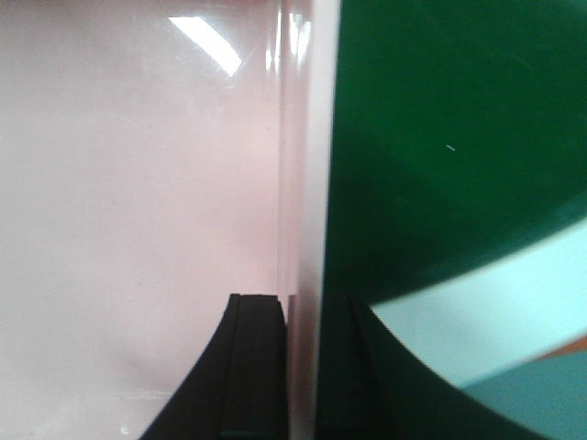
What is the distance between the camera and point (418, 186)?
25.0cm

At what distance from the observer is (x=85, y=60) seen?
0.562ft

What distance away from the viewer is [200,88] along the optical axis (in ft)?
0.577

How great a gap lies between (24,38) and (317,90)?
114 millimetres

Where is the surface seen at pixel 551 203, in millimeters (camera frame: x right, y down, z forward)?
(144, -1, 256)

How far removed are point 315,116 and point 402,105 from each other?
3.69 inches

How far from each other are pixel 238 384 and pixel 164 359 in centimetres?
14.2

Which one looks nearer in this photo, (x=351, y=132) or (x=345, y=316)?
(x=345, y=316)

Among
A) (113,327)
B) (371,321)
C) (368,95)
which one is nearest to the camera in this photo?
(371,321)

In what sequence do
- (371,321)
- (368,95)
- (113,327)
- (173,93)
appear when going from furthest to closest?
(368,95) > (113,327) > (173,93) > (371,321)

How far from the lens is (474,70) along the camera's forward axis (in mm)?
248

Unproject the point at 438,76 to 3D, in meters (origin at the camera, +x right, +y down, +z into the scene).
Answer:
(0.077, -0.069, 0.244)

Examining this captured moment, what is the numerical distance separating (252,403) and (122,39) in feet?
0.481

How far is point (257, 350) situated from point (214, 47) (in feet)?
0.407

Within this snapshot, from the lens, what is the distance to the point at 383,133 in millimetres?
241

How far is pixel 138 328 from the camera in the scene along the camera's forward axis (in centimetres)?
20.2

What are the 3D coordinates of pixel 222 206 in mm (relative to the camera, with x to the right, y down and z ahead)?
(-31, 0, 198)

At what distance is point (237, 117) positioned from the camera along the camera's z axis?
18.2 centimetres

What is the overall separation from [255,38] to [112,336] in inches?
5.48

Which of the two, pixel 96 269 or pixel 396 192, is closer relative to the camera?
pixel 96 269

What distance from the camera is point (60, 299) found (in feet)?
0.642

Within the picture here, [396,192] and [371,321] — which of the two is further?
[396,192]

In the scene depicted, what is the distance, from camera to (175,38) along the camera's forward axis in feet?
0.559
